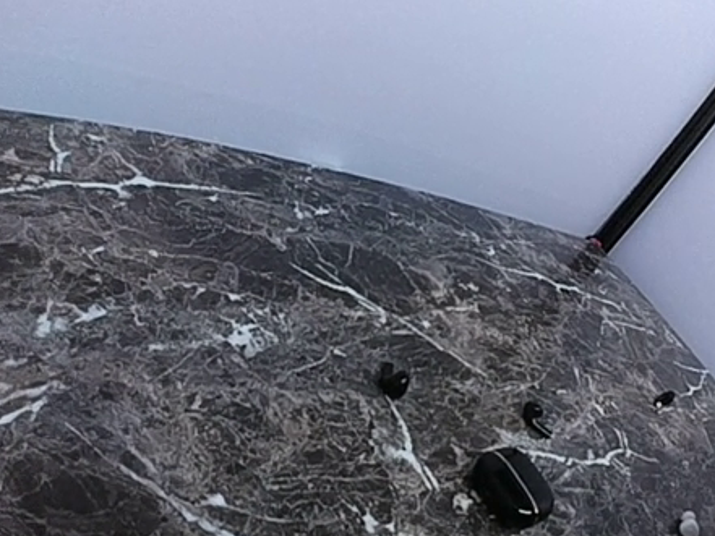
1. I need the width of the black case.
Somewhere near 2.1 in.
